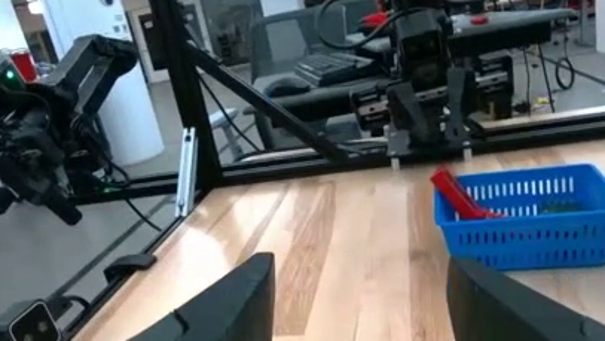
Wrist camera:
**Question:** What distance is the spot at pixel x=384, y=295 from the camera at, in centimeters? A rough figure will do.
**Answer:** 42

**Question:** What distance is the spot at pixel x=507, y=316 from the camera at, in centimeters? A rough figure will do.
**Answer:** 8

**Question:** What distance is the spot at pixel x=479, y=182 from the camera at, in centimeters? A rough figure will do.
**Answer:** 50

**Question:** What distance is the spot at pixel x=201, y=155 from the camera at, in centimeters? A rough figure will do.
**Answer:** 81

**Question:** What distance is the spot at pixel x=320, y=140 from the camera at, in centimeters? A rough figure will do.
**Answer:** 77

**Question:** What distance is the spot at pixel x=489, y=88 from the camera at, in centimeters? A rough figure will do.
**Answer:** 55

